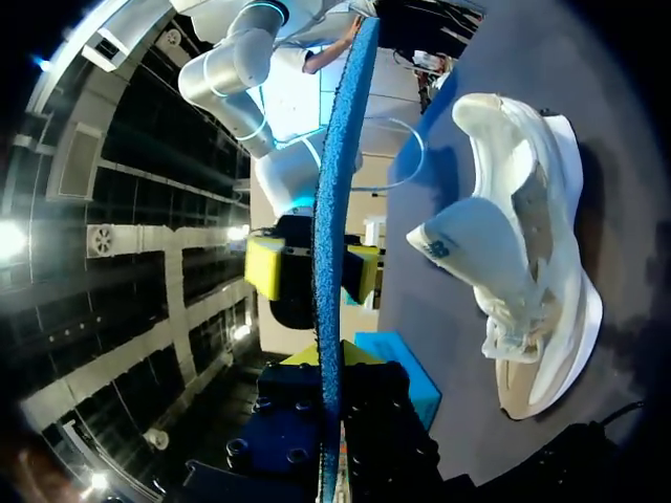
(1) Guess how far point <201, 263> is from the lens.
Solution: 511 centimetres.
(2) Guess how far point <161, 288> is from the lens.
Solution: 385 centimetres.
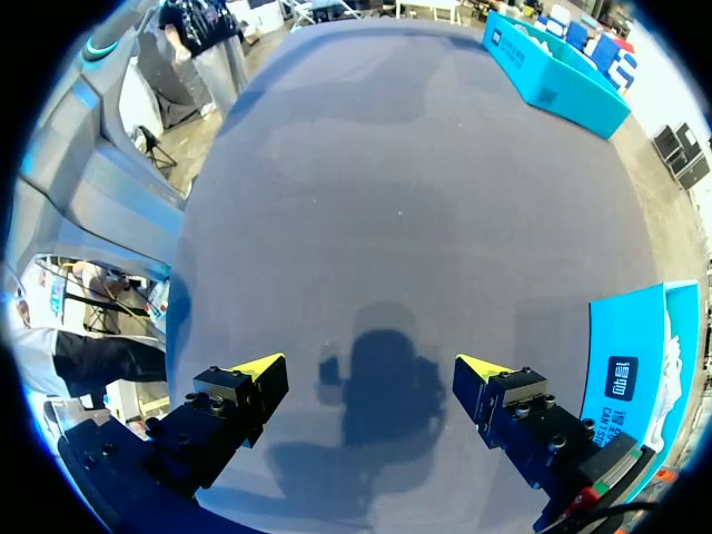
(3) Guess how far point <337, 371> is from the lens.
Solution: 24 centimetres.
(4) Guess how far point <571, 299> is from the lens.
Solution: 23 centimetres.
